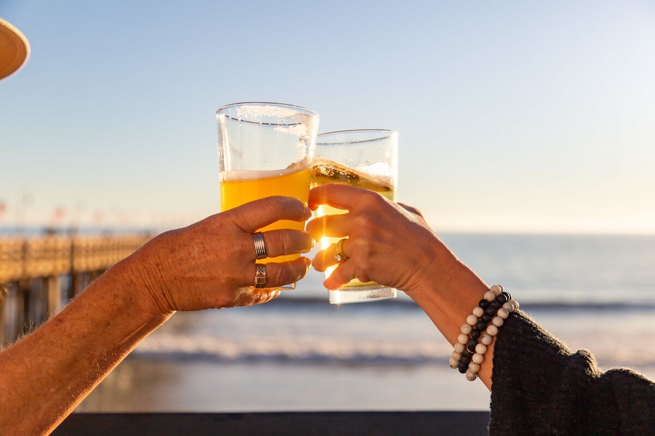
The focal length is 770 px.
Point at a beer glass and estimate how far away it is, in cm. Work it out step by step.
Position in the image: (266, 156)
Edge pixels: (262, 103), (291, 288)
Size in the image = √((291 − 262)² + (288 − 103)²) = 187 px
Actual size ≈ 15.6 cm
Distance = focal length × actual size / size in the image = 770 × 15.6 / 187 = 64.2 cm
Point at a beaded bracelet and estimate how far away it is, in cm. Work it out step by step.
Position in the image: (481, 331)
Edge pixels: (459, 371), (504, 289)
Size in the image = √((504 − 459)² + (371 − 289)²) = 94 px
Actual size ≈ 7.2 cm
Distance = focal length × actual size / size in the image = 770 × 7.2 / 94 = 59.0 cm
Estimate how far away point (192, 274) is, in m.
0.586
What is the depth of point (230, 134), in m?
0.651
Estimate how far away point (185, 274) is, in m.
0.585
